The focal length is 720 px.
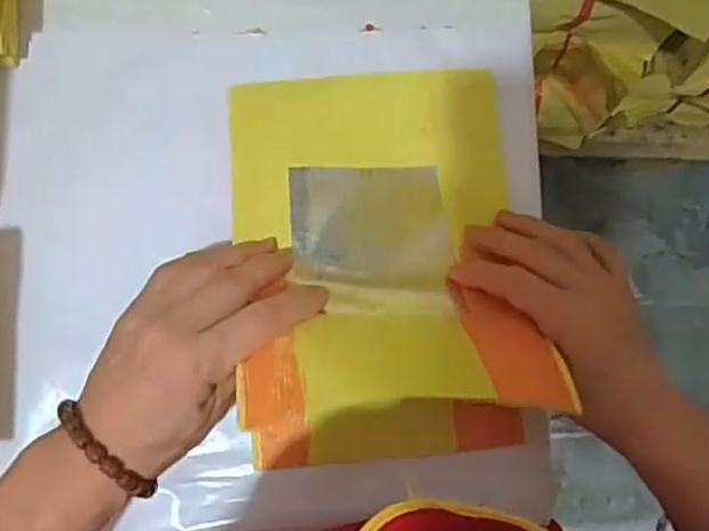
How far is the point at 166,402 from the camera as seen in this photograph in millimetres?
319

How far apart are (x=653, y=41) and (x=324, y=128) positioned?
649 mm

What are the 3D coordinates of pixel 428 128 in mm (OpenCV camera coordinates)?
(45, -82, 432)

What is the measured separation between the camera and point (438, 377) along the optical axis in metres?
0.326

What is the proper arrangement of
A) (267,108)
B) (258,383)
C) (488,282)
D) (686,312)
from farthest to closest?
(686,312) > (267,108) > (488,282) > (258,383)

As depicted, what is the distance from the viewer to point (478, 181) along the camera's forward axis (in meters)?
0.425

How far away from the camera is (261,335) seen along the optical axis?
0.333 meters

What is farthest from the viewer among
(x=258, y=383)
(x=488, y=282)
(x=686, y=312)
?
(x=686, y=312)

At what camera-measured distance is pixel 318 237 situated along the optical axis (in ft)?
1.325

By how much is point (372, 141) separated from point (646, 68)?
670mm

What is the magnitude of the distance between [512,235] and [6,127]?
11.73 inches

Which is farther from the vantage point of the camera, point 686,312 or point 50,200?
point 686,312

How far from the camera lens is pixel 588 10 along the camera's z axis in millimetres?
835

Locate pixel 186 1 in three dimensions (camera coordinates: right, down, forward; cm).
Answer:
(-10.1, -15.9, 43.9)

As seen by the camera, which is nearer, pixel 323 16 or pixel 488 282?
pixel 488 282

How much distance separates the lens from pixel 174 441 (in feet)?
1.078

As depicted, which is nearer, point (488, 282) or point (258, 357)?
point (258, 357)

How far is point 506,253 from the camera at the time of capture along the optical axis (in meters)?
0.381

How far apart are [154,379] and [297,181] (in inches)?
5.81

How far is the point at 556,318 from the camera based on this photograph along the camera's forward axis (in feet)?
1.175

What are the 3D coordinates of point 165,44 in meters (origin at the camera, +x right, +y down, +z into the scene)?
(-0.113, -0.133, 0.439)

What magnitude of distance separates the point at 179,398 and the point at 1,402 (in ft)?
0.490

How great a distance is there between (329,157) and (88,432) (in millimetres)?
198
